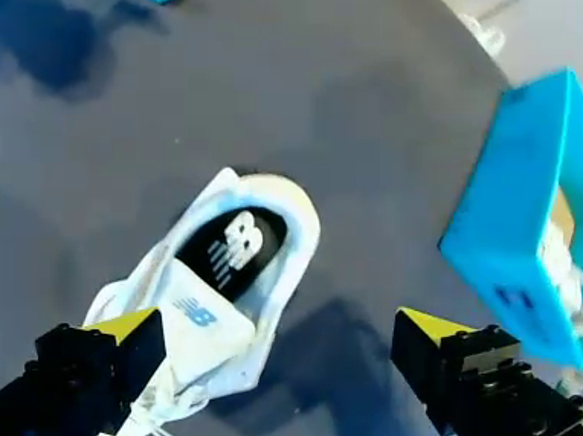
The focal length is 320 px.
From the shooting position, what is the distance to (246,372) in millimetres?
179

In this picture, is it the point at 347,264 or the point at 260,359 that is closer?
the point at 260,359

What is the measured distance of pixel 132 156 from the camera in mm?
255

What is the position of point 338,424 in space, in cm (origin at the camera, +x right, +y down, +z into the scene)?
(5.7, 24.6, 32.2)

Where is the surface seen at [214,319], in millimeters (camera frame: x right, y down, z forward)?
(-46, 61, 183)

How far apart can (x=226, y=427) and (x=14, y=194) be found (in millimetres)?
314

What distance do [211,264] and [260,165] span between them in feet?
0.34

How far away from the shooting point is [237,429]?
285 mm

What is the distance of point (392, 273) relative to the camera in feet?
1.11

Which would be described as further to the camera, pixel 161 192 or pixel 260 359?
pixel 161 192

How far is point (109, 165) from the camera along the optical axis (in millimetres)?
249

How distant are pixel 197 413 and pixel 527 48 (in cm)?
189.7

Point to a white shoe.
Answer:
(214, 287)

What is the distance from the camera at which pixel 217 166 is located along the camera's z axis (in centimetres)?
28.1

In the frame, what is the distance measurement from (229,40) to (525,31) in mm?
1625

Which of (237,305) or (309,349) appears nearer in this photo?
(237,305)

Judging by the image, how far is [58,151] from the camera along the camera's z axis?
0.762 feet

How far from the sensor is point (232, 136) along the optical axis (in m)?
0.28
